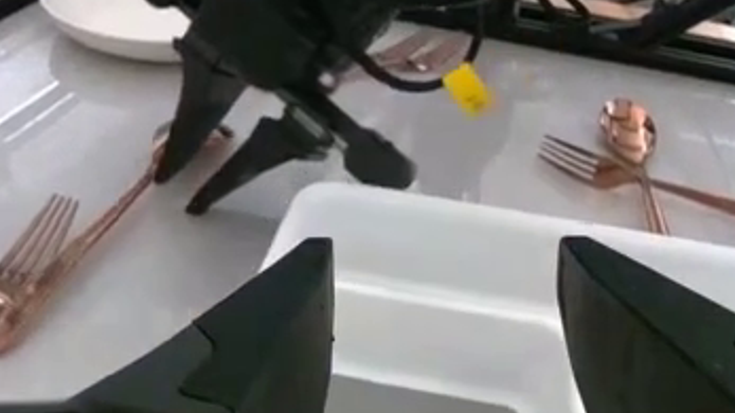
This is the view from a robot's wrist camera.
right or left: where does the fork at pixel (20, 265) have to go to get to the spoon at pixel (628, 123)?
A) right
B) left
A) right
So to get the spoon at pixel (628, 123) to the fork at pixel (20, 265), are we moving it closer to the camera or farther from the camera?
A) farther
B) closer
B) closer
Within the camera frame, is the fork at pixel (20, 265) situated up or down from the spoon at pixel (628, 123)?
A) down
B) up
A) down
